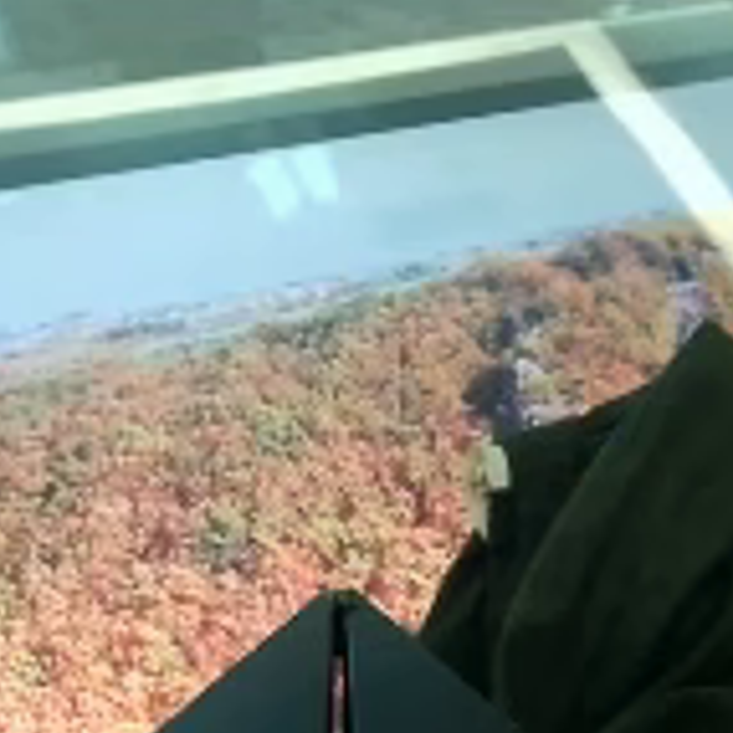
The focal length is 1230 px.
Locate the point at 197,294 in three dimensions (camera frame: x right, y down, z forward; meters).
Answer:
(-0.112, -0.048, 0.817)

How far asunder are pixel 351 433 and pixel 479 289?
15.6 cm

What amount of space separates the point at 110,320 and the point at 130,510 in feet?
0.535

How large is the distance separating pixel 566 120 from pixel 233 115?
257 millimetres

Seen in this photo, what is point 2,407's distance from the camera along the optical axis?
0.754 meters

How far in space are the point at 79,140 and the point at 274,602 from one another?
454mm

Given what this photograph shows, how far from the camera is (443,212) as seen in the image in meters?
0.884

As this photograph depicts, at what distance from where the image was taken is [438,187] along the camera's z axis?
2.971 ft

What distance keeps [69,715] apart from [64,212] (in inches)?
16.22

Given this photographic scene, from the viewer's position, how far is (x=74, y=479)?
70.0 cm

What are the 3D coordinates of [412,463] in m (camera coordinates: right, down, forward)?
(0.027, 0.056, 0.712)

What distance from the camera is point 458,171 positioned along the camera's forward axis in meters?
0.919

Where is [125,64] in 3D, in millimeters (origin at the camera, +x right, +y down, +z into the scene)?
(-197, -247, 1008)

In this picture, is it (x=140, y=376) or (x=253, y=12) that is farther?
(x=253, y=12)

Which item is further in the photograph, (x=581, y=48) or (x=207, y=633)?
(x=581, y=48)

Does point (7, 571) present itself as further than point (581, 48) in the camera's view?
No

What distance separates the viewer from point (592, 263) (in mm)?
845

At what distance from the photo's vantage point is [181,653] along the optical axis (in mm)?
616

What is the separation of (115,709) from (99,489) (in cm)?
14.4

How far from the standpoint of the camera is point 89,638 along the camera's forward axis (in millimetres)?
621

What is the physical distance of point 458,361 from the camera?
0.775 m
